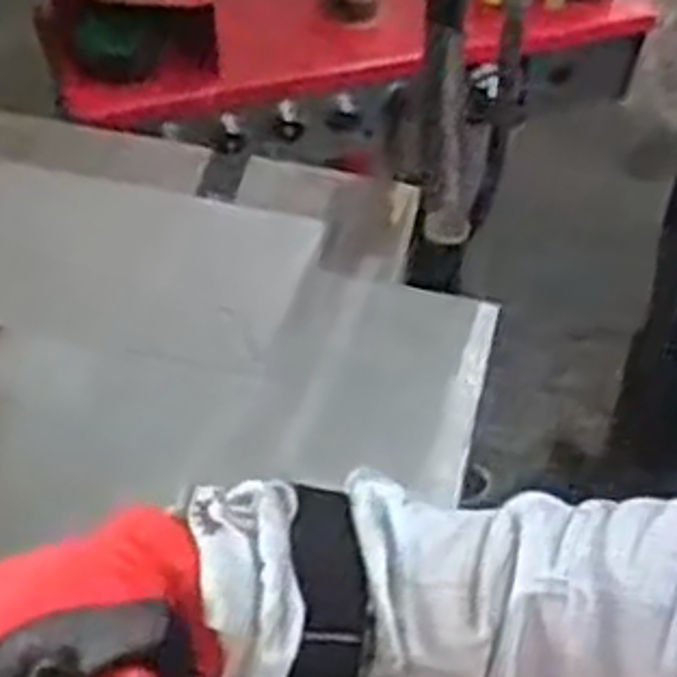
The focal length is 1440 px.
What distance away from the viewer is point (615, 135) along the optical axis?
1.597 metres

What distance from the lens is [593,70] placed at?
1488 mm

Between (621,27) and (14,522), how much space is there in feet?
3.027

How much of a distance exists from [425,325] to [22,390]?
21.7 centimetres

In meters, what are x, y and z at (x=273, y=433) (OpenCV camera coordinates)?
(-0.034, 0.051, 0.769)

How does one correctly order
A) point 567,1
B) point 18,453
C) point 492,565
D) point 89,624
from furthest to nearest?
point 567,1 > point 18,453 > point 492,565 > point 89,624

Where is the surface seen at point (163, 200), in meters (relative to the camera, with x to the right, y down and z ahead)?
(-0.103, -0.081, 0.874)

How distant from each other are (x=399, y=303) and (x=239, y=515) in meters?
0.400

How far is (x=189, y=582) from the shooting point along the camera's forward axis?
0.398 m

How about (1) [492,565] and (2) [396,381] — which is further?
(2) [396,381]

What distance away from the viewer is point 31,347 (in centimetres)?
77.8

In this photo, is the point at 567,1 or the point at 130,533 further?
the point at 567,1

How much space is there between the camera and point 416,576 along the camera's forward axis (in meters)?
0.421

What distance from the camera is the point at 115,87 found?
132.9 cm

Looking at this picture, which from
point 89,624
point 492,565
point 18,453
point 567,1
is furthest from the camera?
point 567,1

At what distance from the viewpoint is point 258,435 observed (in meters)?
0.767

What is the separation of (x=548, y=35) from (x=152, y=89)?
1.277 ft

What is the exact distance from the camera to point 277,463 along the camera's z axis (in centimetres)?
76.7

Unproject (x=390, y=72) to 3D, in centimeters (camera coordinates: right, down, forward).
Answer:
(5.0, -25.1, 138.3)

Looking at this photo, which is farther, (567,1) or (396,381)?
(567,1)

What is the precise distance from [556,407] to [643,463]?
0.493ft

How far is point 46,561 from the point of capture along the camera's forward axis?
404 mm

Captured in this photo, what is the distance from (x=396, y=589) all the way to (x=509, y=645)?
3.7 cm
